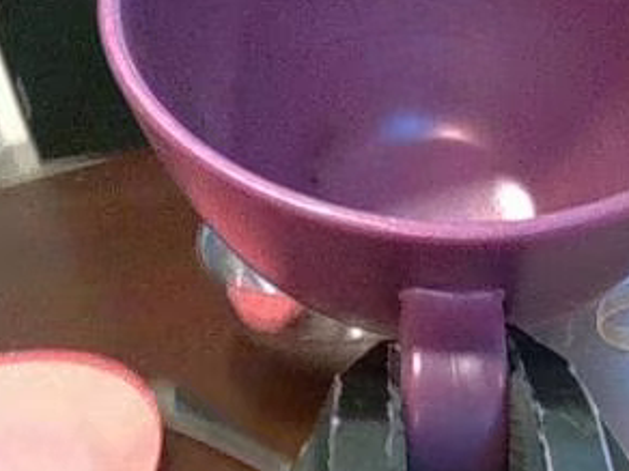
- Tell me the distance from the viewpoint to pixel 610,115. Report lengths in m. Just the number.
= 0.148
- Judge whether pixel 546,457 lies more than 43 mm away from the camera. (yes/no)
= Yes.
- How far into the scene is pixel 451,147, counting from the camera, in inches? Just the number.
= 6.7
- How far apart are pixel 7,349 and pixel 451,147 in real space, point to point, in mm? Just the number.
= 393
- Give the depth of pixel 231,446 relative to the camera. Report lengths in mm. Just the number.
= 374
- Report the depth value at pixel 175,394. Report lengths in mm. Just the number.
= 418
